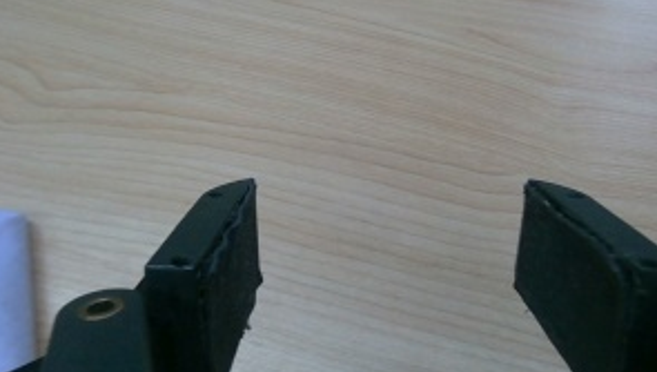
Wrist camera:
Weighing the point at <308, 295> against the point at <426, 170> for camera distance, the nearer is the point at <308, 295>.
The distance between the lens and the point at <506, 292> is 0.163 m.
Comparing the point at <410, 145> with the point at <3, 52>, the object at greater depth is the point at <3, 52>.
